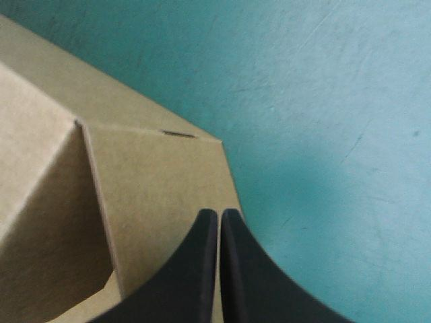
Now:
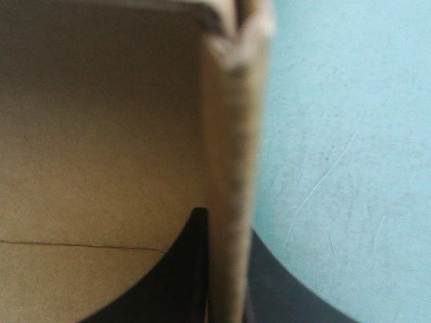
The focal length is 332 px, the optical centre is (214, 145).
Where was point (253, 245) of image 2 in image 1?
on the gripper
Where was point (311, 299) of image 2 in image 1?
on the gripper
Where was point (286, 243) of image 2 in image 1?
[297, 80]
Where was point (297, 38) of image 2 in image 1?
out of view
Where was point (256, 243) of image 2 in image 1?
on the gripper
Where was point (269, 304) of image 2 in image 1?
on the gripper
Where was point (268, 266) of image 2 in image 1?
on the gripper
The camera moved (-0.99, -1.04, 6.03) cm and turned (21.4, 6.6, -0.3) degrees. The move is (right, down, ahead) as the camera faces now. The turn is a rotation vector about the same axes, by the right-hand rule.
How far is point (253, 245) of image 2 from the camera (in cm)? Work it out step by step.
Same point in image 1: it moves with the camera, so can't triangulate
Depth ≈ 9.4 cm
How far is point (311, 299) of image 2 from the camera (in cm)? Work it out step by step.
Same point in image 1: it moves with the camera, so can't triangulate
Depth ≈ 6.8 cm
